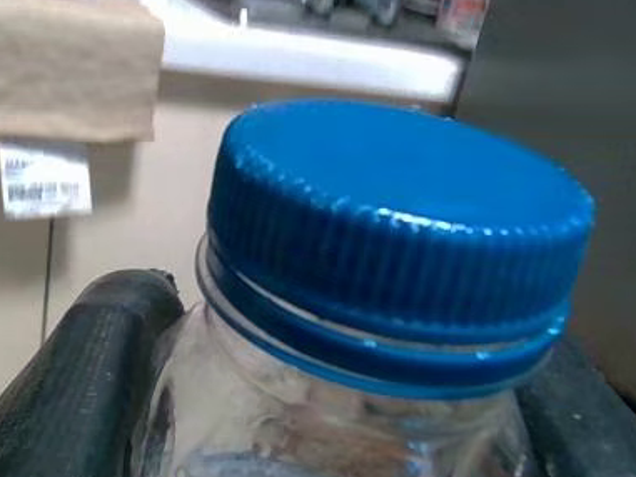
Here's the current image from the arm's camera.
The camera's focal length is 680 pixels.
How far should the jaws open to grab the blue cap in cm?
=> In reality, the blue cap is 3.4 centimetres wide.
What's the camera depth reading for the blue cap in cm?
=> Measured from the camera, the blue cap is 5.6 centimetres away.
